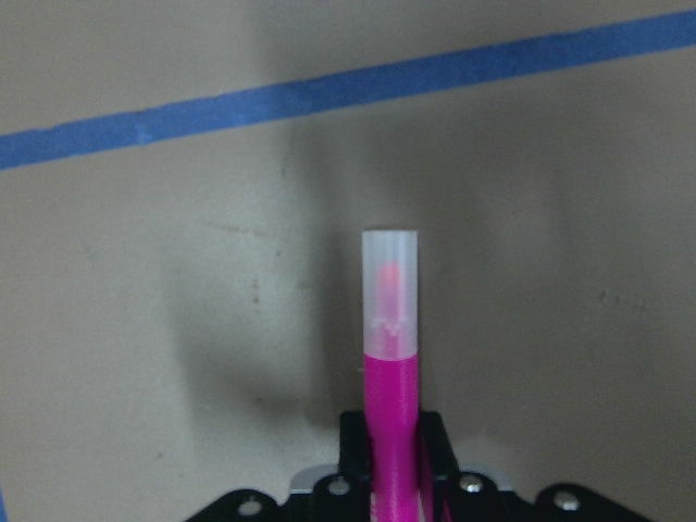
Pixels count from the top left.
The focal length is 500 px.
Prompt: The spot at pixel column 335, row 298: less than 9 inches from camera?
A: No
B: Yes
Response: B

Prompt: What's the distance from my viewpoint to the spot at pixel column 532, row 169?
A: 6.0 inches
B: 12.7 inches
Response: A

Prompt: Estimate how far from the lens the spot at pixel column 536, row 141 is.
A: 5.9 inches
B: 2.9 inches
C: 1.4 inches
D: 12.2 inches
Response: A

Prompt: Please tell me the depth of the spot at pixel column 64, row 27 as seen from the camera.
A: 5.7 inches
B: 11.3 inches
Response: A

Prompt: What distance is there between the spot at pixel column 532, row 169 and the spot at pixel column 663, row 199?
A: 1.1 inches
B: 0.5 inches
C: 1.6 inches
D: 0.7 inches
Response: C

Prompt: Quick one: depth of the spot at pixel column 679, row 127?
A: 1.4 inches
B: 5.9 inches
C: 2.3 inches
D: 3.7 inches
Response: B

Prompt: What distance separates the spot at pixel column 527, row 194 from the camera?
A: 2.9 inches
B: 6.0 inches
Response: B

